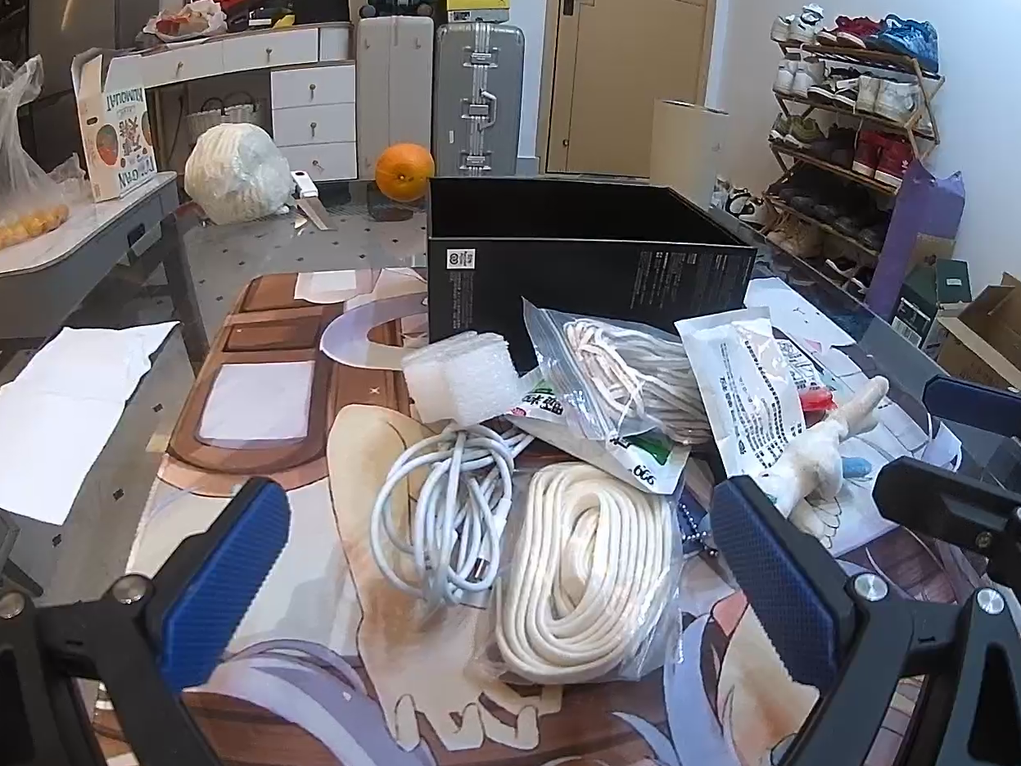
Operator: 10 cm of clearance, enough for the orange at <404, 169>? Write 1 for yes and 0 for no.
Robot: 1
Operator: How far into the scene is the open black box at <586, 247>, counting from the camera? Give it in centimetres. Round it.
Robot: 24 cm
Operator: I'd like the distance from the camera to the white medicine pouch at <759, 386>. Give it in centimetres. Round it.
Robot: 21 cm
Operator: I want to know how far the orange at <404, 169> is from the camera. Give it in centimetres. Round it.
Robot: 49 cm
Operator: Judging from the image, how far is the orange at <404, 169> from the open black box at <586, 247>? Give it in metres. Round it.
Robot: 0.32 m
